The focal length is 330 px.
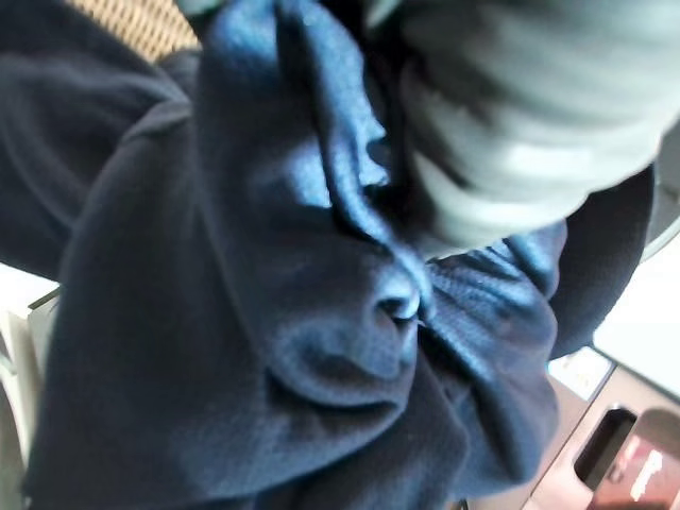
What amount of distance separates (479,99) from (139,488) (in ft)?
0.358

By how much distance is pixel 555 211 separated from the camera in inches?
3.23

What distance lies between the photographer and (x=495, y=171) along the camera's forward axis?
7.1 cm

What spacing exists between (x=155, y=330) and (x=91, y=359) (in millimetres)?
23

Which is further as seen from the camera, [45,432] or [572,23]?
[45,432]

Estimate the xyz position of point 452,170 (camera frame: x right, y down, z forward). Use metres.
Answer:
(0.023, -0.023, 0.073)

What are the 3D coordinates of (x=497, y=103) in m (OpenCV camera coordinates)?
(0.028, -0.031, 0.061)

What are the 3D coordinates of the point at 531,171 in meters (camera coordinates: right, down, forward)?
(0.038, -0.021, 0.070)

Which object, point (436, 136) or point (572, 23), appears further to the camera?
point (436, 136)

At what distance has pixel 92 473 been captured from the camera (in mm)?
81

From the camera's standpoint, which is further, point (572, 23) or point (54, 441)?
point (54, 441)

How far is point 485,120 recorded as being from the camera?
0.065 meters

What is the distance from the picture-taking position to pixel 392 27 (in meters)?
0.066

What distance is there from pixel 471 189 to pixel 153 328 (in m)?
0.085

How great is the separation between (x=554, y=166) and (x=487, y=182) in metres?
0.013

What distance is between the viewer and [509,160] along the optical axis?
6.9 cm

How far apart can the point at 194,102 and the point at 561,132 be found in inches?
2.74

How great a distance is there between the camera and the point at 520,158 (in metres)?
0.068

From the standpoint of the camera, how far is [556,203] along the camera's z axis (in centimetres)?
8.0

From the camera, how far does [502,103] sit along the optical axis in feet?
0.200

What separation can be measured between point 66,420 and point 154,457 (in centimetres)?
3.5
